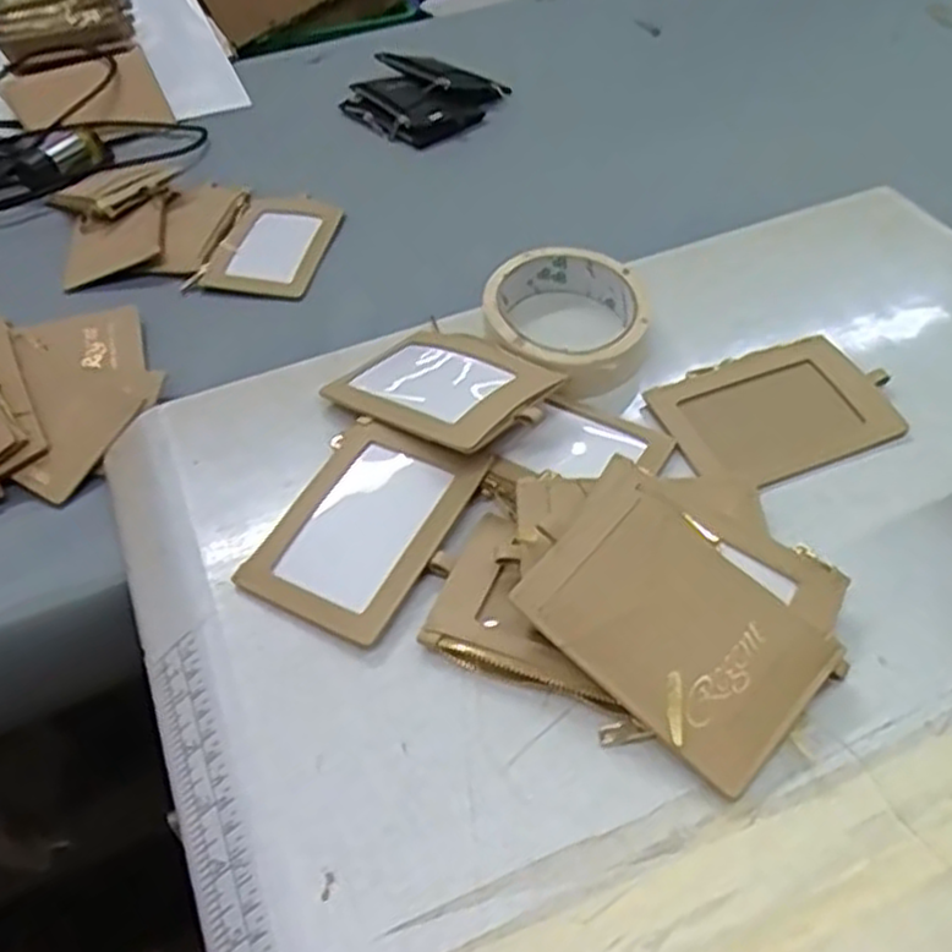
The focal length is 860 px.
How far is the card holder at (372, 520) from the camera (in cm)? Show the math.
Endpoints: (420, 439), (301, 618)
Physical size: about 9.8 cm
Size in pixels = sqrt((420 - 301)^2 + (618 - 439)^2) = 215 px
Depth = focal length * physical size / size in pixels = 860 * 9.8 / 215 = 39.2 cm
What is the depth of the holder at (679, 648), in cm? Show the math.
Endpoints: (604, 470), (843, 674)
Physical size: about 12.2 cm
Size in pixels = sqrt((843 - 604)^2 + (674 - 470)^2) = 314 px
Depth = focal length * physical size / size in pixels = 860 * 12.2 / 314 = 33.4 cm
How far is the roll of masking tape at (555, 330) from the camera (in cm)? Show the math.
Endpoints: (484, 320), (648, 320)
Physical size: about 9.1 cm
Size in pixels = 648 - 484 = 164 px
Depth = focal length * physical size / size in pixels = 860 * 9.1 / 164 = 47.7 cm
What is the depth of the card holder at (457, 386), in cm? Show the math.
Endpoints: (322, 395), (564, 376)
Physical size: about 12.2 cm
Size in pixels = sqrt((564 - 322)^2 + (395 - 376)^2) = 243 px
Depth = focal length * physical size / size in pixels = 860 * 12.2 / 243 = 43.2 cm
